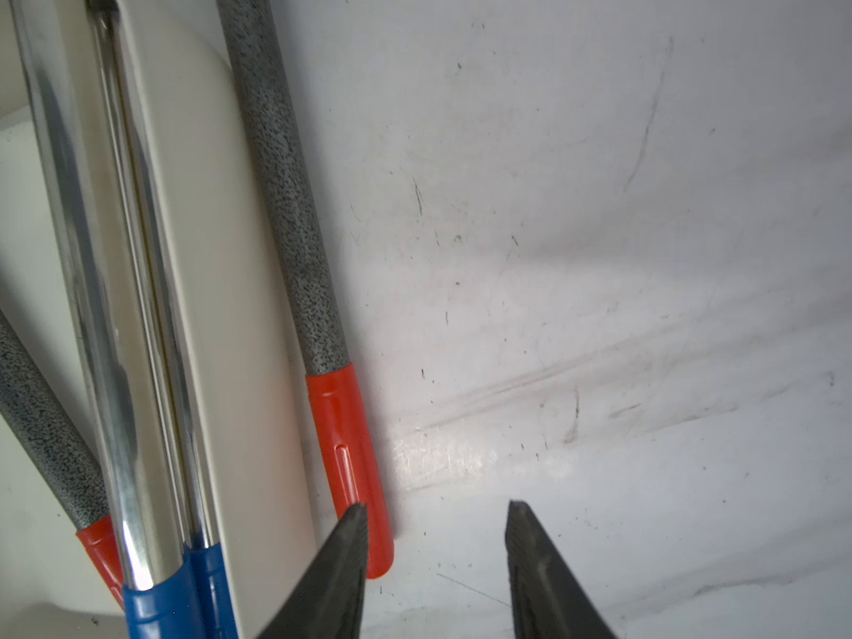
What's the horizontal offset of the blue grip at <173, 602> from the tool tip in this view? Answer in a sentence.

The horizontal offset in the image from the tool tip to the blue grip at <173, 602> is 118 millimeters left.

From the fingertips, how far forward (along the gripper axis) is the blue grip at <173, 602>? Answer in a sentence.

Along the gripper's pointing direction, the blue grip at <173, 602> lies ahead of the fingertips by 25 millimeters.

Based on the hand-eye camera, up or down to aim at the blue grip at <173, 602>? Answer in a sentence.

In the wrist camera image, pointing straight at the blue grip at <173, 602> requires the gripper to move down.

